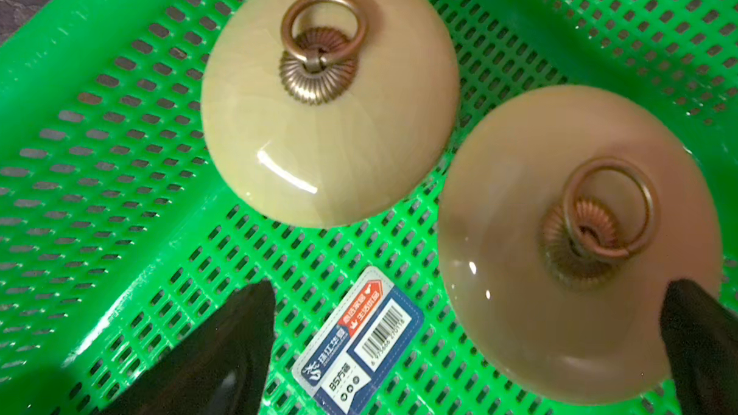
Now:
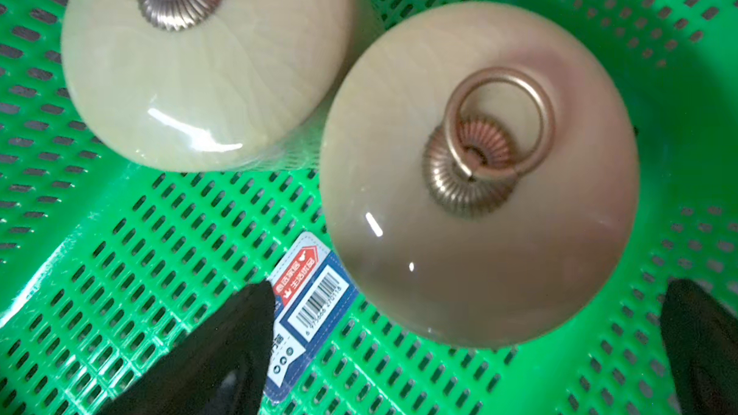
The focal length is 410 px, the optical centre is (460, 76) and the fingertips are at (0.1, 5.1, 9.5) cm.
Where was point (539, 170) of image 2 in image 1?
[644, 253]
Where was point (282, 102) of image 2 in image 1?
[403, 170]
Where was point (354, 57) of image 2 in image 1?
[459, 126]
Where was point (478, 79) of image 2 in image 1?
[593, 166]
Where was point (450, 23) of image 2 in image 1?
[558, 108]
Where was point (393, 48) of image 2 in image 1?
[508, 128]
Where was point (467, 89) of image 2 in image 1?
[583, 173]
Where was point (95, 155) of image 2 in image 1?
[179, 187]
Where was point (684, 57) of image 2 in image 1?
[732, 120]
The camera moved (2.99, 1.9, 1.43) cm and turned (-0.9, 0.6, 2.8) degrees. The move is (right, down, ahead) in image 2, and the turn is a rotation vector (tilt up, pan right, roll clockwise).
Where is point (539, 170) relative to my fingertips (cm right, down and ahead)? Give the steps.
In image 1: (644, 253)
Lens distortion: small
With the camera's turn undone = (644, 253) rotated by (0.9, -0.6, -2.8) degrees = (646, 236)
Disparity in x = 646 − 539 = 107 px
Pixels from centre = 646 − 460 = 186 px
Depth = (focal length × move right − pixels from centre × move ahead) ÷ disparity = (410 × 2.99 − 186 × 1.43) ÷ 107 = (1225.9 − 265.98) ÷ 107 = 959.92 ÷ 107 = 9.0 cm
Right of the camera ≈ 1.8 cm
Down from the camera ≈ 1.9 cm
Offset = (right, down, depth) − fingertips = (1.8, 1.9, 9.0) − (0.1, 5.1, 9.5) = (1.7, -3.2, -0.5) cm
Between the fingers? no
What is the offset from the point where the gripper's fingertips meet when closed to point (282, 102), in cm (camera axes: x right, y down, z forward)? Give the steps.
In image 1: (403, 170)
Lens distortion: small
With the camera's turn undone = (403, 170) rotated by (0.9, -0.6, -2.8) degrees = (403, 166)
Disparity in x = 403 − 282 = 121 px
Pixels from centre = 403 − 460 = -57 px
Depth = (focal length × move right − pixels from centre × move ahead) ÷ disparity = (410 × 2.99 − (-57) × 1.43) ÷ 121 = (1225.9 − (-81.51)) ÷ 121 = 1307.41 ÷ 121 = 10.8 cm
Right of the camera = (x − centre x) × depth ÷ focal length = (282 − 460) × 10.8 ÷ 410 = -4.7 cm
Down from the camera = (y − centre y) × depth ÷ focal length = (102 − 76) × 10.8 ÷ 410 = 0.7 cm
Offset = (right, down, depth) − fingertips = (-4.7, 0.7, 10.8) − (0.1, 5.1, 9.5) = (-4.8, -4.4, 1.3) cm
Between the fingers? no
